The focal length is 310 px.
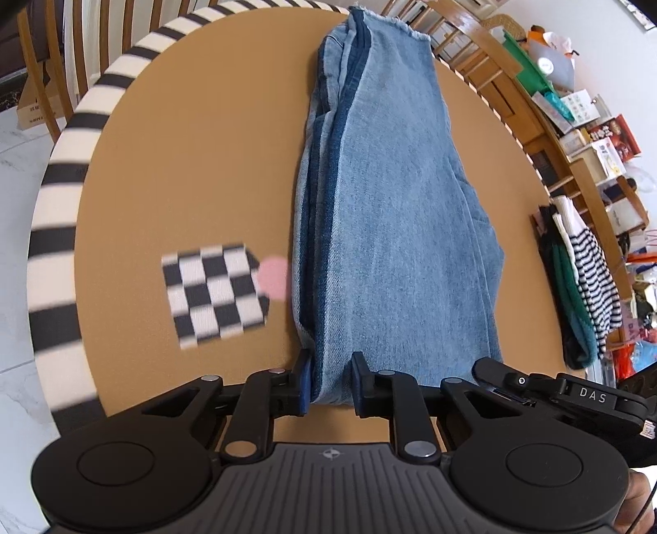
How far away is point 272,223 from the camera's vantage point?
19.4 cm

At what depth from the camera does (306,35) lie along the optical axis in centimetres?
28.3

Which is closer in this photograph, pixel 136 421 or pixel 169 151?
pixel 136 421

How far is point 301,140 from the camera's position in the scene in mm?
228

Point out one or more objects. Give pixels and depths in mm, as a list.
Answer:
- round desk (196, 164): 176 mm
- jeans (389, 214): 211 mm

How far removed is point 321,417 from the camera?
0.174 meters

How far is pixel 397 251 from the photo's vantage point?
20.7 centimetres

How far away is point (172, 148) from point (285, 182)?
8.4 centimetres

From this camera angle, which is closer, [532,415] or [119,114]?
[532,415]

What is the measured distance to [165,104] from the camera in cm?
17.2

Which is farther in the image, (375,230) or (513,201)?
(513,201)

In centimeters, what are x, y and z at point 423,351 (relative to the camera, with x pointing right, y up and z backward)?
(6.3, -4.6, -19.8)

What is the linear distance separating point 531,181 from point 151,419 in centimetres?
76.6

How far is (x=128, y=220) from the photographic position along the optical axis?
14.5 centimetres

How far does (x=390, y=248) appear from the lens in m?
0.203

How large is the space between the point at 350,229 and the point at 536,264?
0.428 m

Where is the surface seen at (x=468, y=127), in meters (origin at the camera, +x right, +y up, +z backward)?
(0.241, 0.271, -0.443)

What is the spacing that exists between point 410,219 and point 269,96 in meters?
0.159
